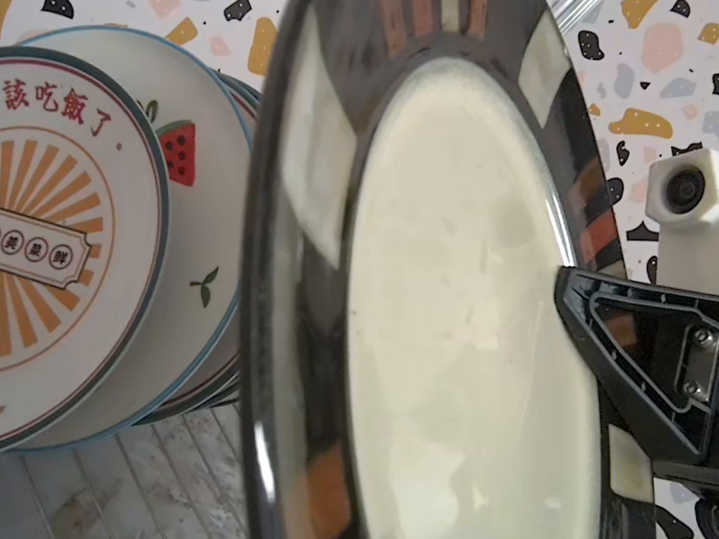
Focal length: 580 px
### How far does the camera sit from the plate at x=453, y=355?
A) 268 mm B) 147 mm
B)

### Work out whether the spot at x=40, y=283 or the spot at x=282, y=238 is the more distant one.
A) the spot at x=282, y=238 B) the spot at x=40, y=283
B)

### From where the camera sits, does the spot at x=675, y=325 lie nearer than the spot at x=148, y=6?
A) Yes B) No
A)

